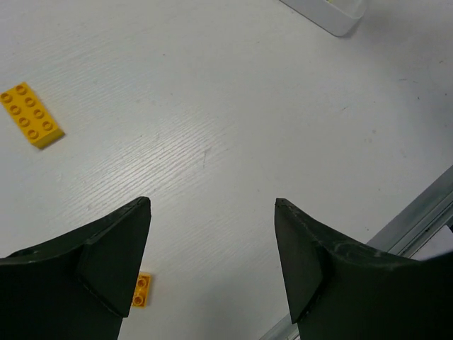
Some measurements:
1. Would the right arm have the shorter reach to the small orange brick located at (141,289), if arms stood at the photo's left and right edges?
no
2. If the camera turned away from the small orange brick located at (141,289) by mistake, from which edge of the view would the small orange brick located at (141,289) leave, left or right?
left
